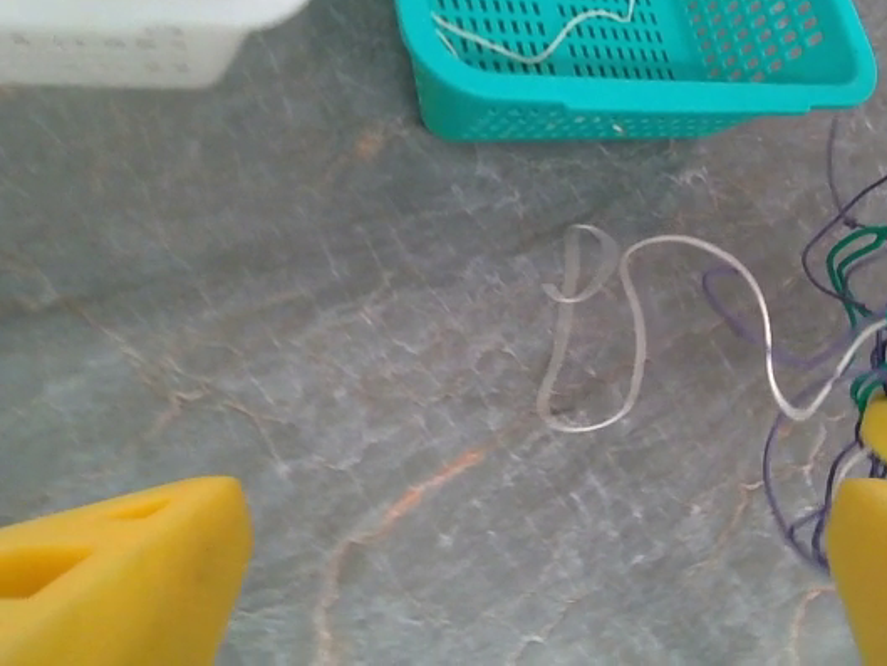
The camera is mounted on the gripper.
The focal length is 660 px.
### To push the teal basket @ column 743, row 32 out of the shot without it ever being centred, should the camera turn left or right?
Left.

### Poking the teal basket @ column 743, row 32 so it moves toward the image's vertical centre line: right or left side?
Right.

